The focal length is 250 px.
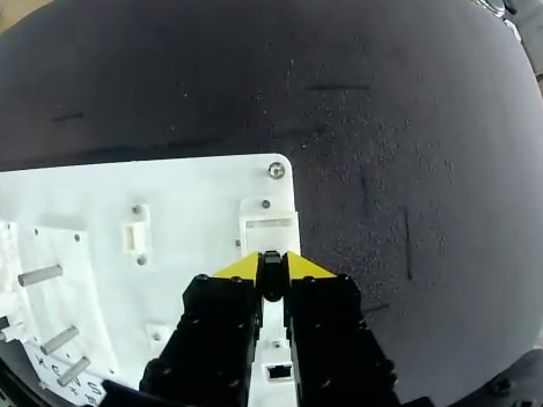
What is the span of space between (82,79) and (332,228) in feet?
0.741

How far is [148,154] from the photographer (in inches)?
5.63

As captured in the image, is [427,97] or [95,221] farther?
[427,97]

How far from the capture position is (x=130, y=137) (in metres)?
0.142

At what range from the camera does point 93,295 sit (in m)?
0.129

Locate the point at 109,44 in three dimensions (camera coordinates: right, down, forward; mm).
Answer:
(-140, -125, 138)

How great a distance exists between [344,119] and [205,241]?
11.7cm

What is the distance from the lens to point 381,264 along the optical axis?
154mm

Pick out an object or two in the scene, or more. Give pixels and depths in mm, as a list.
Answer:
- small black connector [271, 282]: 99 mm
- white socket block [269, 227]: 120 mm

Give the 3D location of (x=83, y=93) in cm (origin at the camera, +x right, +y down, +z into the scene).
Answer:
(-15.2, -8.0, 13.8)

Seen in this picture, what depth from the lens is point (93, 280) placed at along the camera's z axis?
0.429 feet

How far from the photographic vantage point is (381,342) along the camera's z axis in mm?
155

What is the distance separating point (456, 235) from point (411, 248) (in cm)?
5.1

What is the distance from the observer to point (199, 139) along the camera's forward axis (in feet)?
0.477

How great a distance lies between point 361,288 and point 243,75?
0.543 feet

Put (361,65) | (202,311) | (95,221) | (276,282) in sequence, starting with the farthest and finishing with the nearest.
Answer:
(361,65) > (95,221) > (276,282) > (202,311)

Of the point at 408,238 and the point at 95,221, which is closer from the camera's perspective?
the point at 95,221

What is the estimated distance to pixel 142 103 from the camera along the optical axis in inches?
5.60
